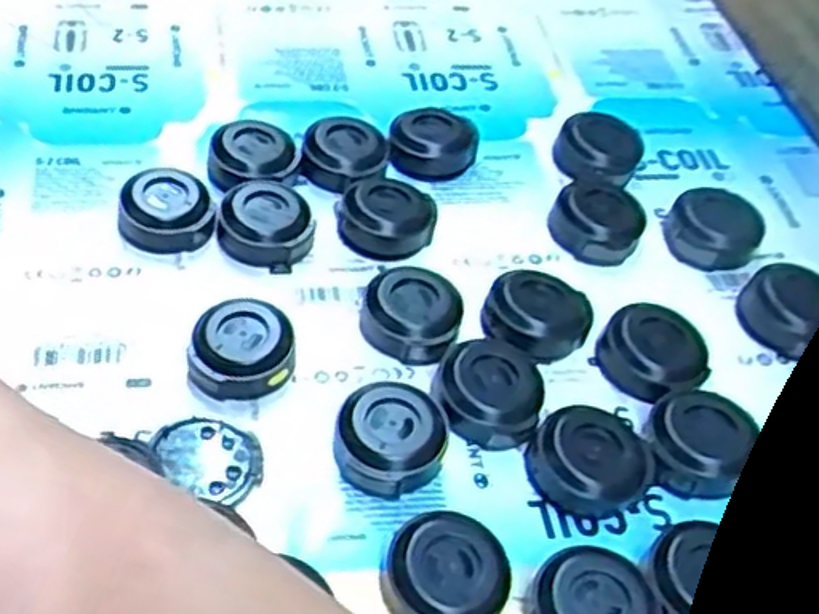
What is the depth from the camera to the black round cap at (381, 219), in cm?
32.2
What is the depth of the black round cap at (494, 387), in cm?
27.4
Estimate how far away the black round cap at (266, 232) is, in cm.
31.6
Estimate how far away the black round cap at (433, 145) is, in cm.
34.9
